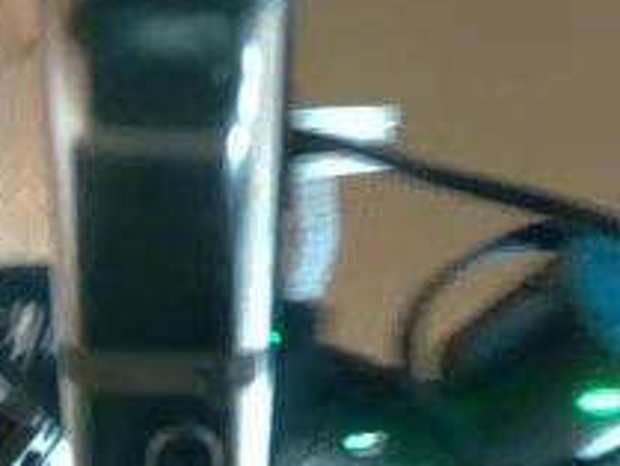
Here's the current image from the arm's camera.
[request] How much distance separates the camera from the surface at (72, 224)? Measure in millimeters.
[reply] 49 millimeters
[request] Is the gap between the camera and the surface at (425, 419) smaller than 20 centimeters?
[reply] no
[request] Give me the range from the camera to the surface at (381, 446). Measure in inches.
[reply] 12.0 inches
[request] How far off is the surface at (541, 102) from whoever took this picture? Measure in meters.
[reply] 0.866 meters
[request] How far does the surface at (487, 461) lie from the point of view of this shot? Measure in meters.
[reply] 0.301 meters
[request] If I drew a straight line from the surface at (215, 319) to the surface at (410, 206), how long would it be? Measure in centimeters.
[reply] 86.1 centimeters
